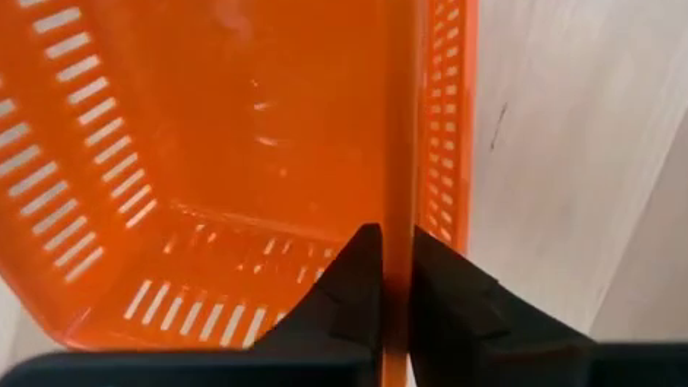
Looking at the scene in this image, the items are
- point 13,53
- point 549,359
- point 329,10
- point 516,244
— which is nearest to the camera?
point 549,359

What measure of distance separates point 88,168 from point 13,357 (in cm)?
15.3

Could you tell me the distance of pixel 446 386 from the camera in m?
0.07

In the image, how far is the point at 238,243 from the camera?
0.22 m

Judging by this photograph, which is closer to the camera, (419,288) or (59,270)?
(419,288)

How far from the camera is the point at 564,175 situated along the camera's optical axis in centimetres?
20.8

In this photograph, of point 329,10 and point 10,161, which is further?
point 329,10

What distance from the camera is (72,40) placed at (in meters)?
0.17

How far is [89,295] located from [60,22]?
0.331ft

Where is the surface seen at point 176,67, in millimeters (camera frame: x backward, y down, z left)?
(-199, -53, 71)

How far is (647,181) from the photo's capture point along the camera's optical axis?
203 millimetres

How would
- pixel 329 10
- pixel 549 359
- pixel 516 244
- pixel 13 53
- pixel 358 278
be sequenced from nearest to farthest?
pixel 549 359 → pixel 358 278 → pixel 13 53 → pixel 329 10 → pixel 516 244

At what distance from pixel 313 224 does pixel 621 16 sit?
0.16 metres

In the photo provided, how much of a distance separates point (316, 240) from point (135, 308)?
0.08m

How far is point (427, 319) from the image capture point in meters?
0.08

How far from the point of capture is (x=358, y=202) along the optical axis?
0.21 metres

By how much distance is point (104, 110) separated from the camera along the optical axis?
188 millimetres

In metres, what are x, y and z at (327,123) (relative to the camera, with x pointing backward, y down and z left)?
(-0.204, -0.030, 0.007)

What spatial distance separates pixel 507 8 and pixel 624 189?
9.4 cm

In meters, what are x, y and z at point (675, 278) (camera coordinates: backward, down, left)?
(-0.207, 0.037, -0.145)

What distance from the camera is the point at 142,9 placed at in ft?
0.61

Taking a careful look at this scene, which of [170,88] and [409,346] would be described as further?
[170,88]

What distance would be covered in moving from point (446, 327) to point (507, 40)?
167mm
